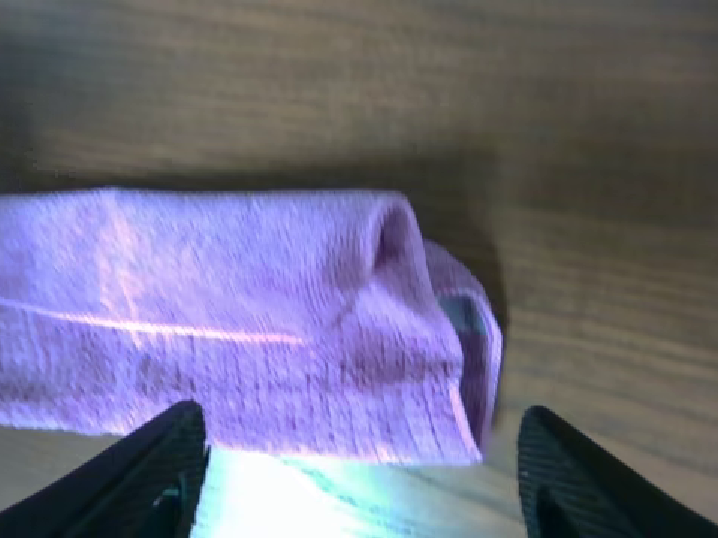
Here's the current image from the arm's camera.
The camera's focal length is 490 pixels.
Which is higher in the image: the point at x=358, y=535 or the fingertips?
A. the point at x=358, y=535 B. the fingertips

B

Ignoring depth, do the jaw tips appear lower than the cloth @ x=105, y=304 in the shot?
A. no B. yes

B

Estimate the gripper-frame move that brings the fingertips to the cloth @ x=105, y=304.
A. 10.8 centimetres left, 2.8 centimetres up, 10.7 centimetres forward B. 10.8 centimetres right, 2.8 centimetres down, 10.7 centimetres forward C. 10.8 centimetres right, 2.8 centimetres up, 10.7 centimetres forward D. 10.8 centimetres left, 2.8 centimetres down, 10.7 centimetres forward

D

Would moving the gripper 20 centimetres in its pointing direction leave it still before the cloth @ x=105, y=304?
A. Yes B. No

B

